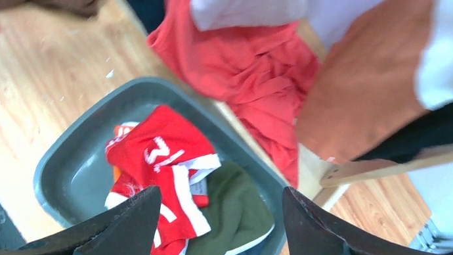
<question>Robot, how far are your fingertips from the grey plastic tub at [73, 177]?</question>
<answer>Looks like 35.9 cm.</answer>
